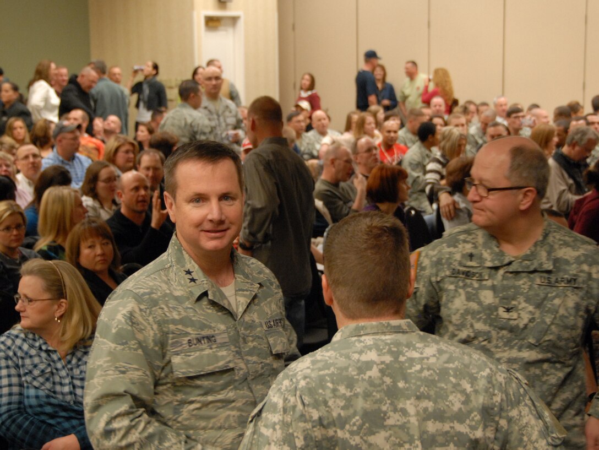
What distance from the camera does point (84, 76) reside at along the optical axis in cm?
948

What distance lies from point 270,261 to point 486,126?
6129mm

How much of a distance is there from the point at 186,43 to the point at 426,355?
1232 cm

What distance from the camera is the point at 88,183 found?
197 inches

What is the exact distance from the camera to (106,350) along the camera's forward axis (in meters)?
1.54

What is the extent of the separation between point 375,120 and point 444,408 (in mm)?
9057

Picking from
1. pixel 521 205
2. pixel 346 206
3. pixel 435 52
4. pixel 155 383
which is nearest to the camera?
pixel 155 383

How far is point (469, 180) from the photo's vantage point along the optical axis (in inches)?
92.4

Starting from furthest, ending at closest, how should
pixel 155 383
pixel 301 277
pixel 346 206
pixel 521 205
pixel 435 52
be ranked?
pixel 435 52
pixel 346 206
pixel 301 277
pixel 521 205
pixel 155 383

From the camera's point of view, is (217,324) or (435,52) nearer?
(217,324)

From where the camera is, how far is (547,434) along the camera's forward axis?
1355mm

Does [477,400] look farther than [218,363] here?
No

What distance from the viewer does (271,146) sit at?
3.97 metres

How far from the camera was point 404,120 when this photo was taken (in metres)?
12.2

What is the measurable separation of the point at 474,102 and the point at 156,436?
11154mm

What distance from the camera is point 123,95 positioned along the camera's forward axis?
1064 centimetres

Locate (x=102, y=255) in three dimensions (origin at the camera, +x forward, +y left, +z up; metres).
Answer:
(3.64, 0.96, -0.15)

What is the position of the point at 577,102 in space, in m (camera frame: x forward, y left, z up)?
(10.49, -3.90, 1.72)

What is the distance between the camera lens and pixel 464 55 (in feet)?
40.4

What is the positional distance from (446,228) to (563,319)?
8.09ft

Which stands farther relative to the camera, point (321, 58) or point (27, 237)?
point (321, 58)

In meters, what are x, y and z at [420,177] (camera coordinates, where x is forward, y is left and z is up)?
(6.50, -1.06, 0.41)

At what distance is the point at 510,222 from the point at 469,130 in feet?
23.5
